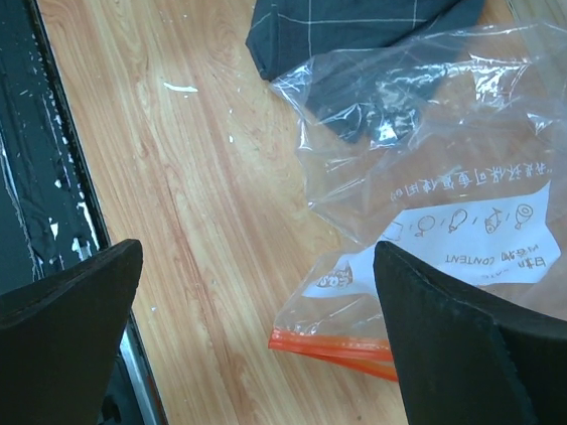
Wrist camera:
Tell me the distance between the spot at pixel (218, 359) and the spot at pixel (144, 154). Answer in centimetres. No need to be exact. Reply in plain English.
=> The real-world distance between the spot at pixel (218, 359) and the spot at pixel (144, 154) is approximately 19 centimetres.
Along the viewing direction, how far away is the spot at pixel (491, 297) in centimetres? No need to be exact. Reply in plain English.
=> The distance from the camera to the spot at pixel (491, 297) comes out to 9 centimetres.
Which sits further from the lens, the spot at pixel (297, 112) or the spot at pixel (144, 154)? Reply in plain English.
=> For the spot at pixel (144, 154) versus the spot at pixel (297, 112), the deeper object is the spot at pixel (144, 154).
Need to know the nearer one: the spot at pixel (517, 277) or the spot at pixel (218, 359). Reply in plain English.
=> In the comparison between the spot at pixel (517, 277) and the spot at pixel (218, 359), the closer to the camera is the spot at pixel (517, 277).
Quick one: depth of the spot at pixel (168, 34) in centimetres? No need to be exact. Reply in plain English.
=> The spot at pixel (168, 34) sits 37 centimetres from the camera.
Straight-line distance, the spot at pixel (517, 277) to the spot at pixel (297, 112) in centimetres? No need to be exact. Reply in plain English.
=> The real-world distance between the spot at pixel (517, 277) and the spot at pixel (297, 112) is approximately 17 centimetres.
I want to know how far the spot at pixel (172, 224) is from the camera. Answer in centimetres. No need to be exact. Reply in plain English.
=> The spot at pixel (172, 224) lies at roughly 35 centimetres from the camera.
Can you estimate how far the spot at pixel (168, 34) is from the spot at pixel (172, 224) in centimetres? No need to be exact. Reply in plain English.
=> The spot at pixel (168, 34) lies at a distance from the spot at pixel (172, 224) of about 18 centimetres.
